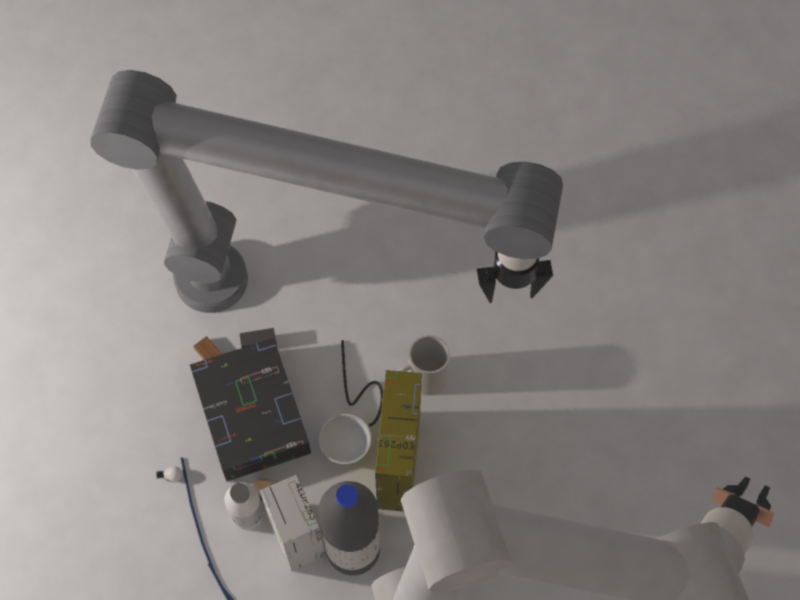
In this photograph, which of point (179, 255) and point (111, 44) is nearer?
point (179, 255)

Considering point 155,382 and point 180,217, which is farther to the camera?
point 155,382

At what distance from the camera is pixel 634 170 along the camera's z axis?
2551 mm

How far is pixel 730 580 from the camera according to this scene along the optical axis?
175.0 cm

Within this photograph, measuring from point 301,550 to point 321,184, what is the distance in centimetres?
58.8

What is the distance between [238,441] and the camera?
7.455ft

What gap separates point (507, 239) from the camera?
1.966 m

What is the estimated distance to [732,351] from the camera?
2.402m

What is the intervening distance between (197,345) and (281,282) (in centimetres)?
19.0

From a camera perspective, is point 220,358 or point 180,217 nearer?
point 180,217

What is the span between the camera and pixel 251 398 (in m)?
2.303

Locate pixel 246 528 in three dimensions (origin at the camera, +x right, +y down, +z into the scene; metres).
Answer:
(-0.251, 0.373, 2.264)

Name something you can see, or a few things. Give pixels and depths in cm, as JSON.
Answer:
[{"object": "box", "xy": [397, 438], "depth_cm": 212.9}]

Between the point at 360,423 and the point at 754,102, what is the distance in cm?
97.7

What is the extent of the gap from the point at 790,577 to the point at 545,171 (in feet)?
2.647

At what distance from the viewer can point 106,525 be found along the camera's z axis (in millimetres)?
2276

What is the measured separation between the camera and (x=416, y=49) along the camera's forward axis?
266.1 cm

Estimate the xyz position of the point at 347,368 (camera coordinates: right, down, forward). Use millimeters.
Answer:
(-90, 118, 2390)
